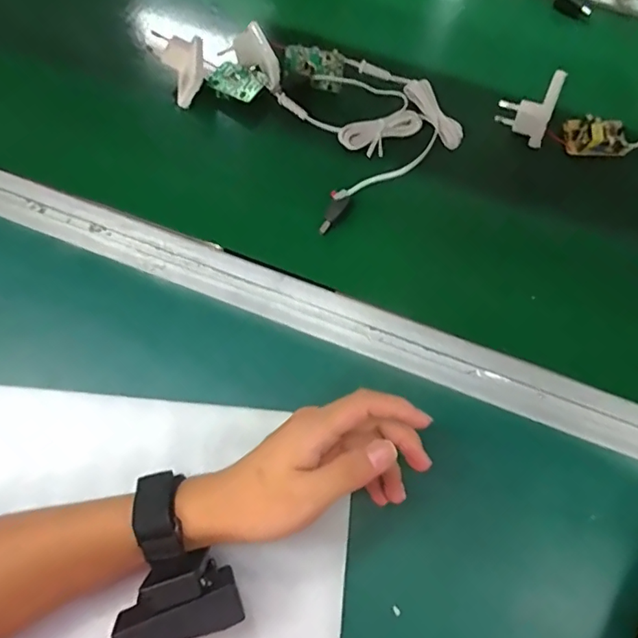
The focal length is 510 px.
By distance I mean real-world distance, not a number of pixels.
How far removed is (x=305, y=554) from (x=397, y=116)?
1.231ft

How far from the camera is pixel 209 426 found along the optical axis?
1.236 ft

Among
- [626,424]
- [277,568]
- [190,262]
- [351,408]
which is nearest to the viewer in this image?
[351,408]

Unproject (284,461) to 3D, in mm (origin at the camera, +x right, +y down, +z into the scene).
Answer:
(-20, 83, 298)

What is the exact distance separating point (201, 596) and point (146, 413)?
0.463 ft

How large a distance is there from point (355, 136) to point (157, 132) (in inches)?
9.66

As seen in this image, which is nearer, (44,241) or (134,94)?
(44,241)

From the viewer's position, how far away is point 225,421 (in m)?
0.38

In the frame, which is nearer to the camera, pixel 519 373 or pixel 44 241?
pixel 519 373

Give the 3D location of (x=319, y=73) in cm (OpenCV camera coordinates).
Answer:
(0.1, -23.0, 48.0)

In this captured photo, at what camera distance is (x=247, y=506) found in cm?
29.5

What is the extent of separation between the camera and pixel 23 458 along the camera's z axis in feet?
1.23

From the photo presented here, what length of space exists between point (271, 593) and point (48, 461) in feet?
0.61

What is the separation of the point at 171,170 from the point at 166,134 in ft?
0.17

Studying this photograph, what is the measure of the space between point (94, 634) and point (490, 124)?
612mm

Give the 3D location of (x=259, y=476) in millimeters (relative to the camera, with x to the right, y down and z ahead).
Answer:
(-34, 92, 300)

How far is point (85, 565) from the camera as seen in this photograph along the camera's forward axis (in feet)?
1.00

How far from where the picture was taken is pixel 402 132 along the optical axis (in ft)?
1.55

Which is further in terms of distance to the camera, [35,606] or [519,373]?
[519,373]

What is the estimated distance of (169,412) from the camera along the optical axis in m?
0.38

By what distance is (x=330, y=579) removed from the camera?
0.33 metres

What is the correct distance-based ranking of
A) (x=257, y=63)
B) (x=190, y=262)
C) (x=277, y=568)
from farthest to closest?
(x=257, y=63) > (x=190, y=262) > (x=277, y=568)

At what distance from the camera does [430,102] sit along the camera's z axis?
1.538 ft
